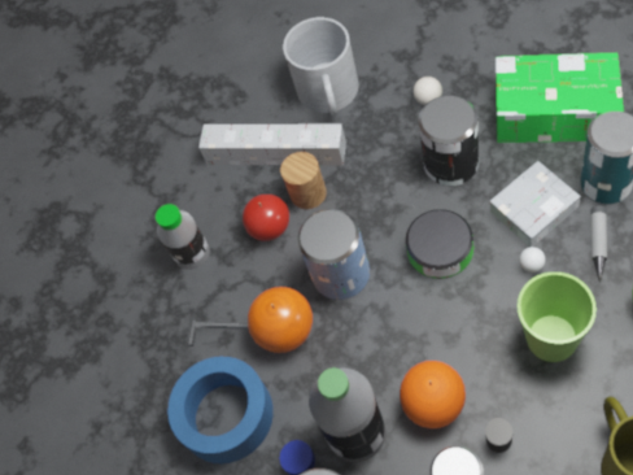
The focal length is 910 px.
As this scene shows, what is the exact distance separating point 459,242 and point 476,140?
132 mm

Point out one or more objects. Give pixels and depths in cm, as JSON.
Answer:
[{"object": "hex key", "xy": [212, 326], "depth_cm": 116.5}, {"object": "box", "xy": [535, 204], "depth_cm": 114.0}, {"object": "can", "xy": [449, 139], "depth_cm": 111.0}]

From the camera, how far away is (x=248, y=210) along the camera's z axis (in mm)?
1181

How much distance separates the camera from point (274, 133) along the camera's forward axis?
1239mm

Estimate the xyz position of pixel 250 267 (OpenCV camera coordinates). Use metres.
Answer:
(-0.085, 0.039, 1.201)

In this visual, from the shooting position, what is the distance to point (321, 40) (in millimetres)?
1290

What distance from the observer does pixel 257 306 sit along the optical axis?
3.600 ft

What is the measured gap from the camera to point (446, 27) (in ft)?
4.369

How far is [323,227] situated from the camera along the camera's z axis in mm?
1083

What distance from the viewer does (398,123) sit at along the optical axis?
126.6cm

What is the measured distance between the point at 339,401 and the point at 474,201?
1.253 ft

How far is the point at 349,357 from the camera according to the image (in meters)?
1.120

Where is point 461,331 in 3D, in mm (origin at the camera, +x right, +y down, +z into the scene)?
(176, 114, 1110)
